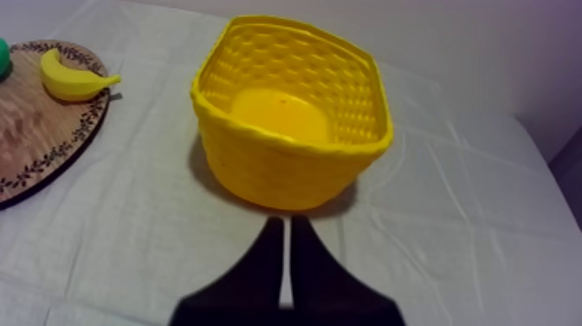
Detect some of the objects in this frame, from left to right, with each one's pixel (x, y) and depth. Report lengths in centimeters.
round wooden board: [42, 134], 28.3 cm
yellow banana: [65, 83], 30.0 cm
yellow basket: [289, 113], 43.0 cm

